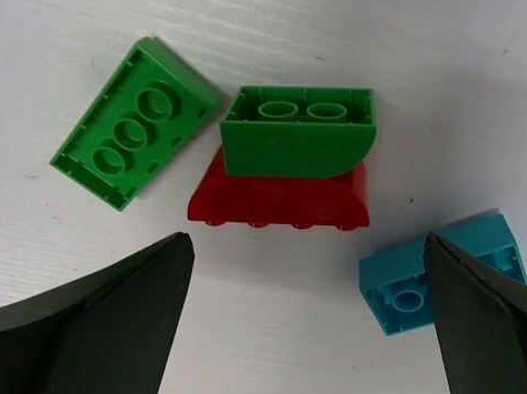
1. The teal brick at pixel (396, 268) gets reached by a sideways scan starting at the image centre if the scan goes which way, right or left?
right
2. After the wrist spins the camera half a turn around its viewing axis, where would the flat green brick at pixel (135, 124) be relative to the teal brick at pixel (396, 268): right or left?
right
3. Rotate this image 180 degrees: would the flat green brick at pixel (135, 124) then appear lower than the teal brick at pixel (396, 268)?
yes
